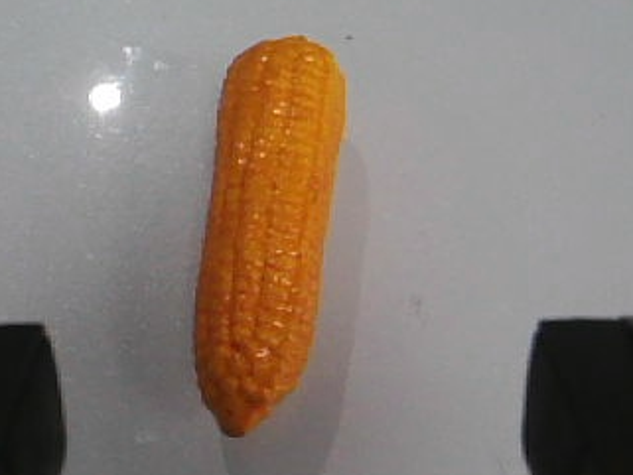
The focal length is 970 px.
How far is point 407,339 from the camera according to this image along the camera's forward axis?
0.335 meters

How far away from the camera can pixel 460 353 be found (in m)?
0.334

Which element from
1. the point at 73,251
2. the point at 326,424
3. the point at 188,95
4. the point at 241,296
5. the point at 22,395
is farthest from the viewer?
the point at 188,95

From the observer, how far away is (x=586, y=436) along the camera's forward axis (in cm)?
9.6

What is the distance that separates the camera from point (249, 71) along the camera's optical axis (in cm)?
32.7

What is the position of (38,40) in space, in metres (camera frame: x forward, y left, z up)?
(0.378, 0.111, 0.078)

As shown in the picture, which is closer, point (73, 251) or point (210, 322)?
point (210, 322)

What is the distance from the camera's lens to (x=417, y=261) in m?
0.346

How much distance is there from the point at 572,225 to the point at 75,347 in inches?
7.02

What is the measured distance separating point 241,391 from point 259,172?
0.068 m

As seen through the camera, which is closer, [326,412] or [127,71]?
[326,412]

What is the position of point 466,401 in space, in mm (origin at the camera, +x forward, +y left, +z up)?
(327, -49, -53)

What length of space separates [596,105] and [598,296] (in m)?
0.077

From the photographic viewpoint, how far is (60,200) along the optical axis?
0.352 metres

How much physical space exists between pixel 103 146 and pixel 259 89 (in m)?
0.074

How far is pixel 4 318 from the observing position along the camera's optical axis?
33.3 centimetres

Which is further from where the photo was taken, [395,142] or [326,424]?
[395,142]

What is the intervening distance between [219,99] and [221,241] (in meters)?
0.083

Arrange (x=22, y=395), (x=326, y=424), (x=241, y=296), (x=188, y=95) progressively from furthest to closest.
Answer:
(x=188, y=95) → (x=326, y=424) → (x=241, y=296) → (x=22, y=395)

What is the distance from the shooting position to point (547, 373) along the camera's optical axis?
10.7 cm

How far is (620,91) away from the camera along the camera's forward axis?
0.374m

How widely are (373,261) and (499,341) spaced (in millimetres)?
50

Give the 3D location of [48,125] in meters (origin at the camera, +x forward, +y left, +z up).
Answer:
(0.364, 0.102, 0.043)
